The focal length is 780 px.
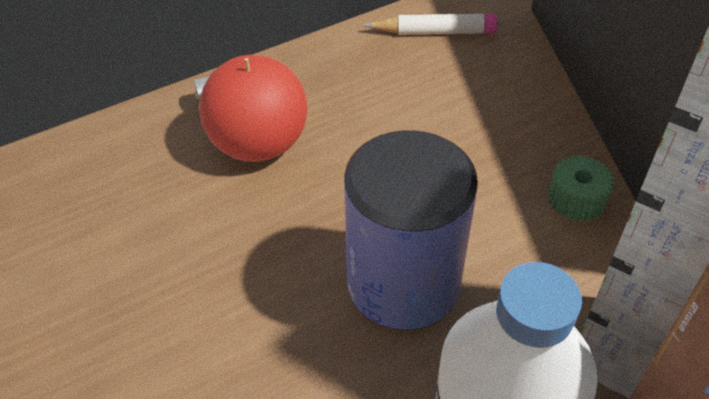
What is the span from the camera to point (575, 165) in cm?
55.0

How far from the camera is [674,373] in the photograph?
31.7 centimetres

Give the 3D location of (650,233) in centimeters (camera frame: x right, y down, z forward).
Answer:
(13.7, 1.6, 36.4)

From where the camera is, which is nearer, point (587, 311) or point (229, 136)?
point (587, 311)

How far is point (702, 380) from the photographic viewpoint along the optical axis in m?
0.299

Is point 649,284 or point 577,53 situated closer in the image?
point 649,284

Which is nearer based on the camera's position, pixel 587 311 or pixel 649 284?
pixel 649 284

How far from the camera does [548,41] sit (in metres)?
0.674

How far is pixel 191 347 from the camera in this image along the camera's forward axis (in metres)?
0.488

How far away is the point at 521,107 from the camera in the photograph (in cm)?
62.2

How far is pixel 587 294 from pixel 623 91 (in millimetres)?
149

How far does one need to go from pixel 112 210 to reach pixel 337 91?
200 mm

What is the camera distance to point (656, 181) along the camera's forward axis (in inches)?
13.45

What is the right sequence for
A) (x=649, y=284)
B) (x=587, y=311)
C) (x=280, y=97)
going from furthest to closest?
(x=280, y=97)
(x=587, y=311)
(x=649, y=284)

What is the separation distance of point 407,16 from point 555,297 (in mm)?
427

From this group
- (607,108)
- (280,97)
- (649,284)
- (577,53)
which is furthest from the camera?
(577,53)

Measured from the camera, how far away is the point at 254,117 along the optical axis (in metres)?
0.536

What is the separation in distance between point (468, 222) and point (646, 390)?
0.134 meters

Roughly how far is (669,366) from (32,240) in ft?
1.372

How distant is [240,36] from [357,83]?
1.595 metres

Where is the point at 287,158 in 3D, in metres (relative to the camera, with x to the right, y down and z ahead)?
(-0.050, -0.031, 0.589)

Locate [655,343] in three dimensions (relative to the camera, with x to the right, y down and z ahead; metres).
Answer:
(0.159, 0.076, 0.415)

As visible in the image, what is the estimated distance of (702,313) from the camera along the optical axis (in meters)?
0.288
